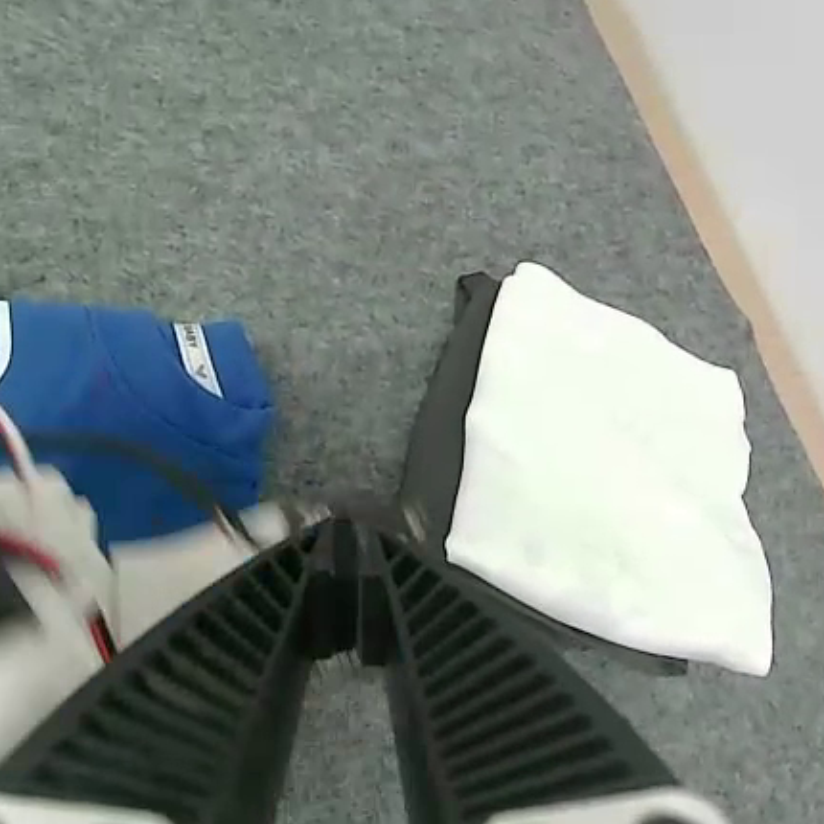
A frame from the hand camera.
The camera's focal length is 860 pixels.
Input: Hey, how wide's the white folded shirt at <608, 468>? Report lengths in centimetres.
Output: 13.8
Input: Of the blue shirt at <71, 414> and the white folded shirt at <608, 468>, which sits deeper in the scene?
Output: white folded shirt
